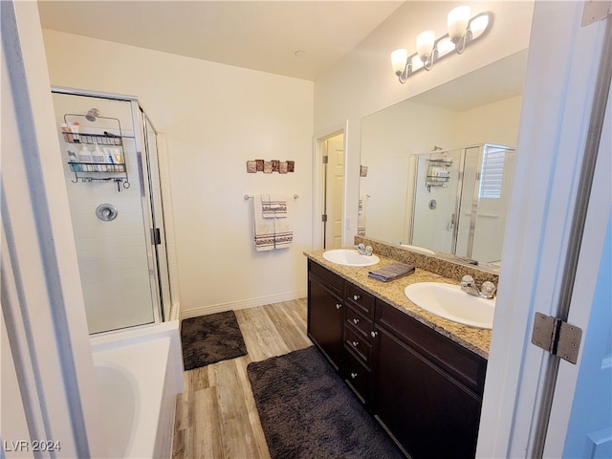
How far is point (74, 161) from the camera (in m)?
1.961
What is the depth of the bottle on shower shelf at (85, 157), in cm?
199.4
